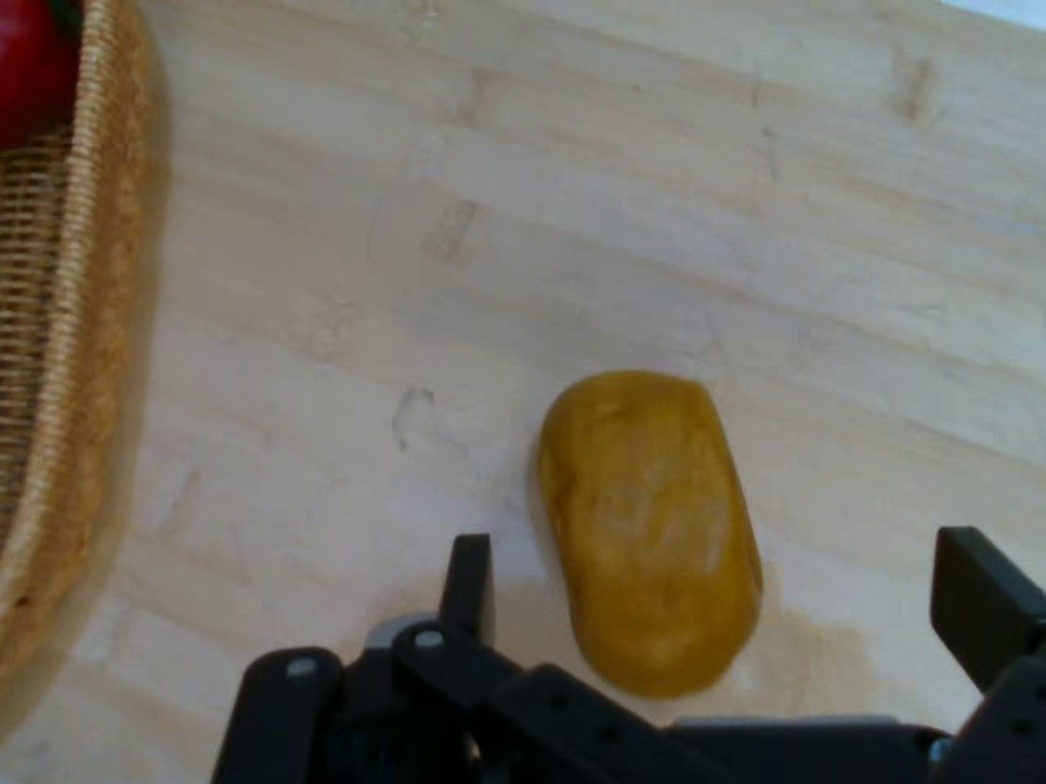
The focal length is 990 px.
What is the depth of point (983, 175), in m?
0.330
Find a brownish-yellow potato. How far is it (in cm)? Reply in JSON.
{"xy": [651, 525], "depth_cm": 26.2}
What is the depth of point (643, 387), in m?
0.285
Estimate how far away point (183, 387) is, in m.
0.350
